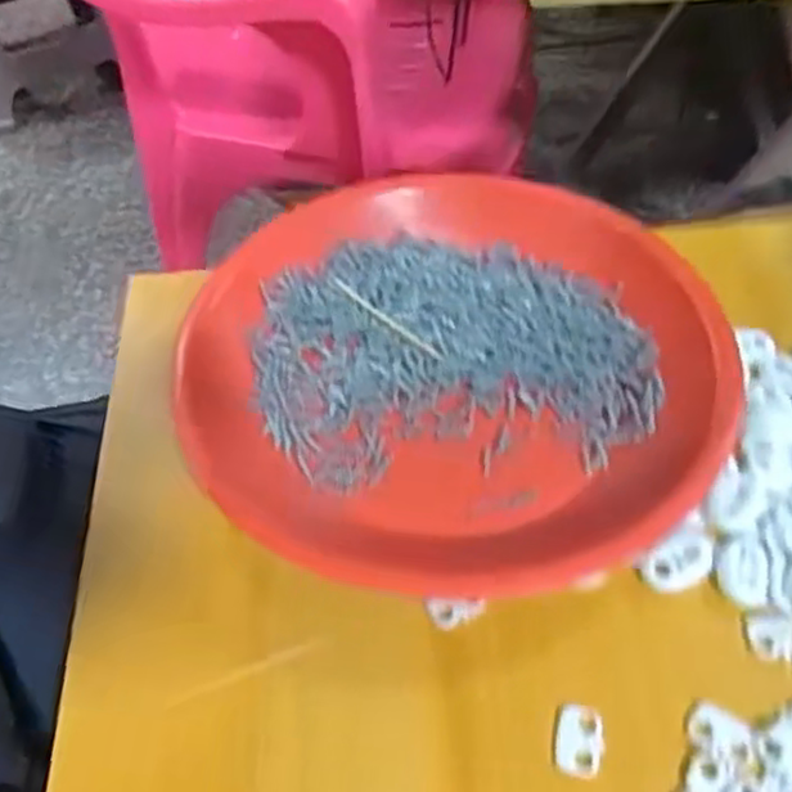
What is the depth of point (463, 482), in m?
0.312
